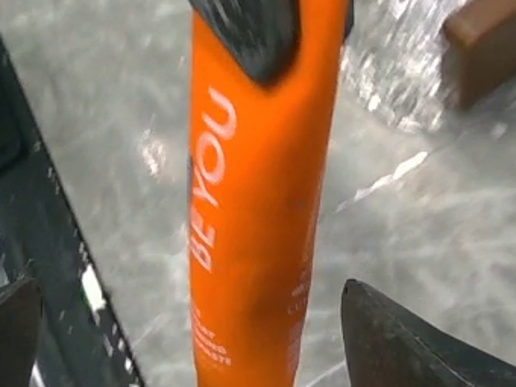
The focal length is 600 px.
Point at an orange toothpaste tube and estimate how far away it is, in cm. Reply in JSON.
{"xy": [257, 140], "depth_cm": 11.0}
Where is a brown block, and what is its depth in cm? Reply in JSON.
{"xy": [500, 34], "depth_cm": 27.6}
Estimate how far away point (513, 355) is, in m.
0.305
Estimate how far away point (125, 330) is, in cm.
38.4
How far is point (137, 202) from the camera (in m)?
0.403
